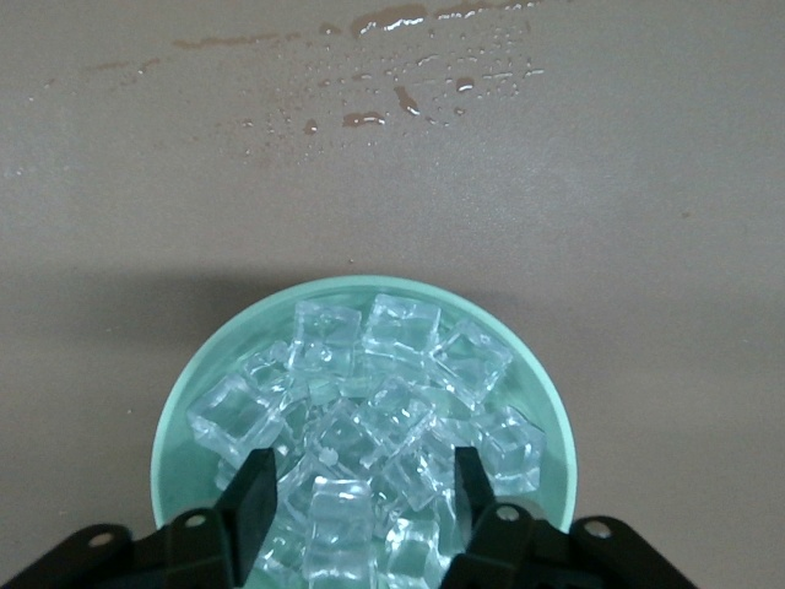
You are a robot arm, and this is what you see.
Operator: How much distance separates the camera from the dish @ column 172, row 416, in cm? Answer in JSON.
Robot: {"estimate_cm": 15.0}
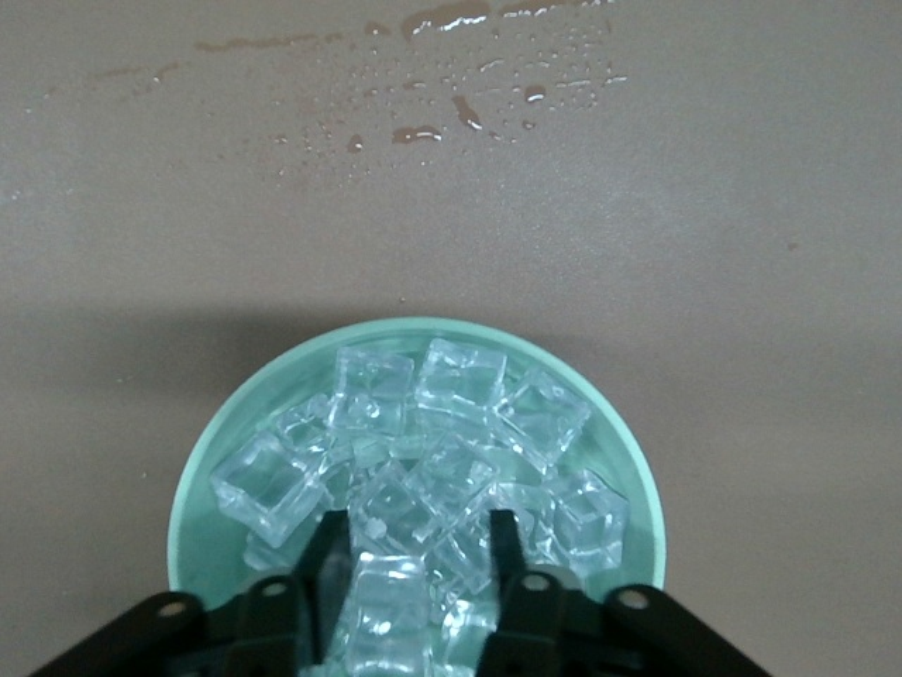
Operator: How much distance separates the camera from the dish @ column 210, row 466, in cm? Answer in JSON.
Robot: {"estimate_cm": 15.4}
